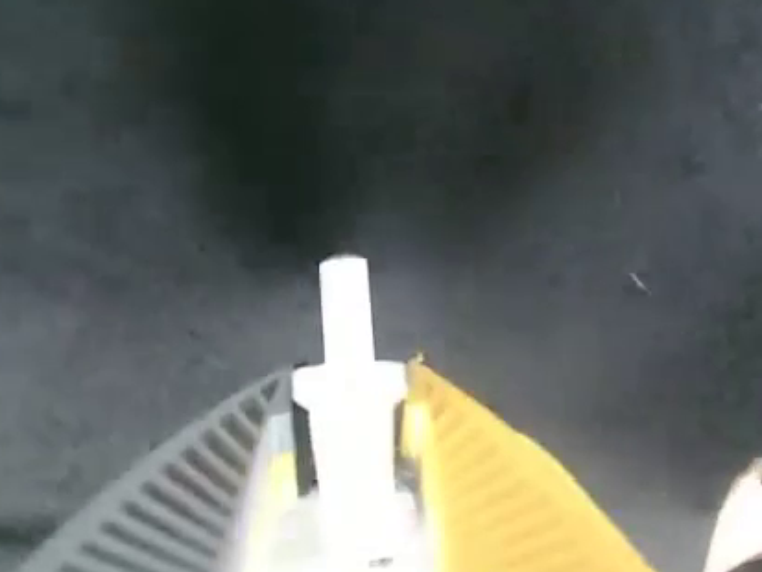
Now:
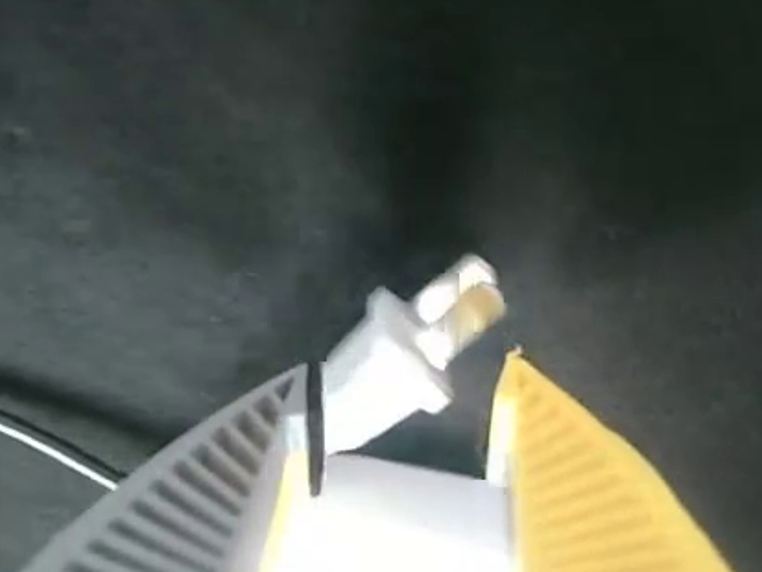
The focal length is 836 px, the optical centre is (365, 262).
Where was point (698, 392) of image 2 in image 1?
[552, 348]
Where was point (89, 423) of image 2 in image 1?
out of view
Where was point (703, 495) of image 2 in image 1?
[582, 426]
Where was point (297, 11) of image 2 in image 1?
[32, 136]
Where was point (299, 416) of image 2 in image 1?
moved
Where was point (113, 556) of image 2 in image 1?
on the gripper
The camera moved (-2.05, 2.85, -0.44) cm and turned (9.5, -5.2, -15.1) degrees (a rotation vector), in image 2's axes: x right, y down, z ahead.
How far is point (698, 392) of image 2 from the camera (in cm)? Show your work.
Same point in image 1: (552, 348)
Lens distortion: small
With the camera's turn undone = (552, 348) rotated by (-9.5, 5.2, 15.1) degrees = (591, 554)
Disparity in y = 554 - 392 = 162 px
Pixels from centre = 554 - 262 = 292 px
Depth = (focal length * move down - pixels from centre * move ahead) / disparity = (836 * 2.85 - 292 * (-0.44)) / 162 = (2382.6 - (-128.48)) / 162 = 2511.08 / 162 = 15.5 cm
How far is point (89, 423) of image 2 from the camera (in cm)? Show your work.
Same point in image 1: out of view, so can't triangulate
Depth by eye: about 15.3 cm
